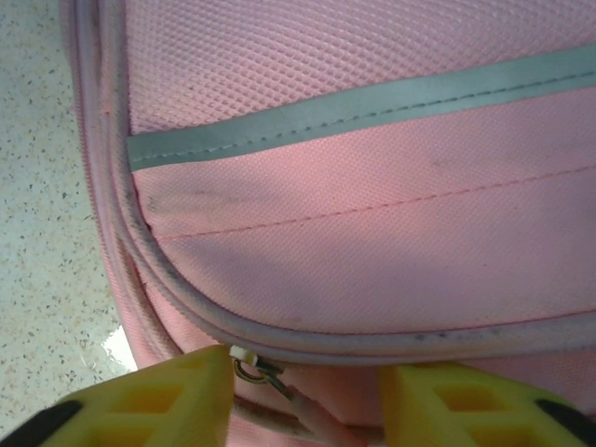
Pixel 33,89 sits 26.5 cm from the camera.
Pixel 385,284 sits 8.0 cm from the camera.
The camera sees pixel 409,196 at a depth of 8.1 cm.
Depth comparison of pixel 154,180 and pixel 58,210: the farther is pixel 58,210.
